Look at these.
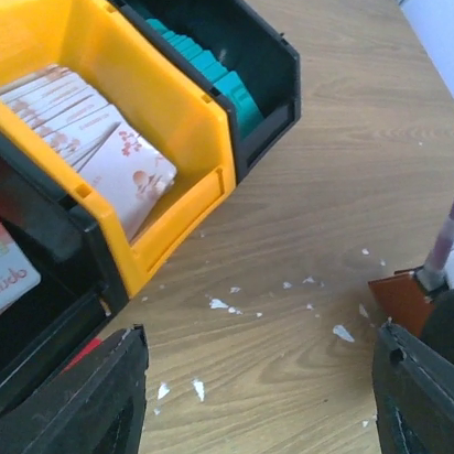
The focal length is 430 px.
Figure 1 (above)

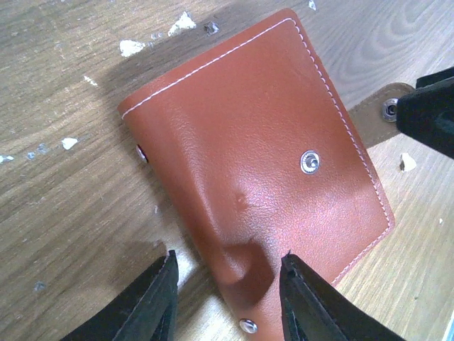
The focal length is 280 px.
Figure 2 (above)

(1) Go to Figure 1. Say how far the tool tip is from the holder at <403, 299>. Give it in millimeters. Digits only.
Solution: 281
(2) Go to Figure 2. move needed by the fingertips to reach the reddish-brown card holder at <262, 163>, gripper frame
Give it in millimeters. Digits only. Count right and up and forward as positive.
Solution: [12, 34, 17]
